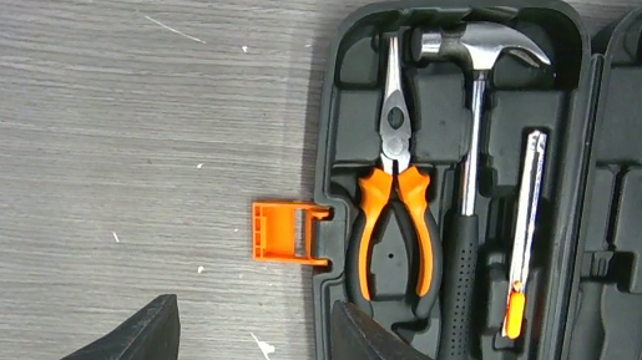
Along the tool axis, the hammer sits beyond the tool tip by 13.8 cm.
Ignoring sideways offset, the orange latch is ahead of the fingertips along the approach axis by 12.1 cm.
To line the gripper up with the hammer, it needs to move 12.1 cm to the right.
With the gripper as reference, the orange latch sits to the right.
